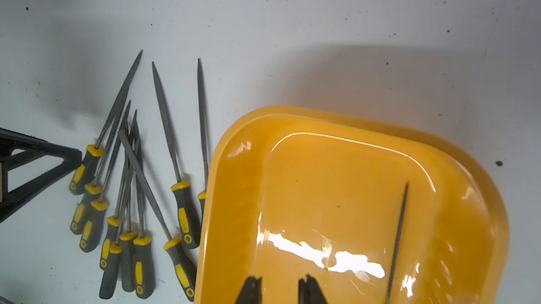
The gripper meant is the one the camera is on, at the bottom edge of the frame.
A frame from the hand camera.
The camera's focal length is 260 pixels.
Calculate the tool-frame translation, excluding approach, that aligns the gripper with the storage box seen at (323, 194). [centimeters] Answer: It's 3.8 cm right and 4.1 cm down.
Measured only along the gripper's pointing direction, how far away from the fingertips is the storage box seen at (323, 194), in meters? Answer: 0.110 m.
